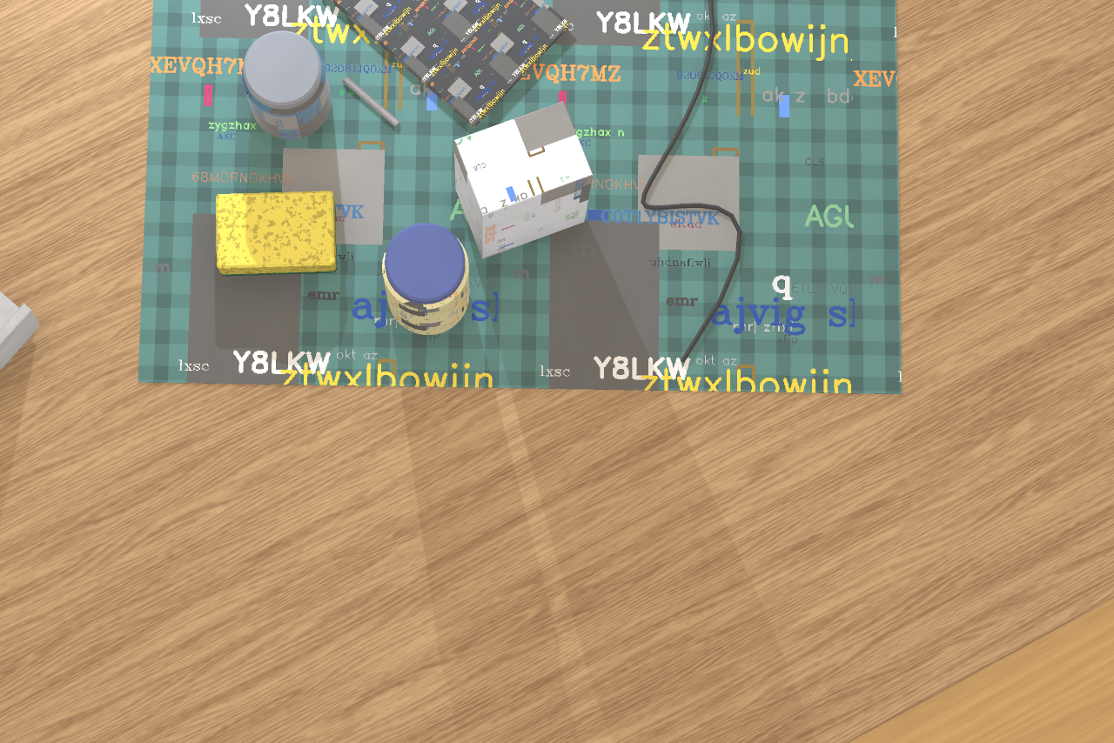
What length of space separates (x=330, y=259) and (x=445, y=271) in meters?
0.147

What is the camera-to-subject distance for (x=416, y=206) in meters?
2.043

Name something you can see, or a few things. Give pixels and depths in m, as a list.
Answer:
- jar [286, 84]: 1.950 m

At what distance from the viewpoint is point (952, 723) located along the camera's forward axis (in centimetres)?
273.7

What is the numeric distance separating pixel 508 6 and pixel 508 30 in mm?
21

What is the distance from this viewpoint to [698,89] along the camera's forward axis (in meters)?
2.065

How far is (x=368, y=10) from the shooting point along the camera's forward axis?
2.061m

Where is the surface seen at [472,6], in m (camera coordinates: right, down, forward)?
(-0.073, -0.316, 2.064)

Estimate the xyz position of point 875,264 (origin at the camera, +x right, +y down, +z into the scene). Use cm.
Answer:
(27.3, -9.2, 204.8)

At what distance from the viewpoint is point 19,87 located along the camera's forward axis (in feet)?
6.728

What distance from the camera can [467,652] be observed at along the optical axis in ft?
6.505

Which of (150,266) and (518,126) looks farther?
(150,266)

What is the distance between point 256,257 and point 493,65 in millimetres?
266

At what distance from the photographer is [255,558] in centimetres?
199.0

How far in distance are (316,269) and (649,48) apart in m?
0.349

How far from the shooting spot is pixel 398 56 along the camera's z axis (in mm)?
2056
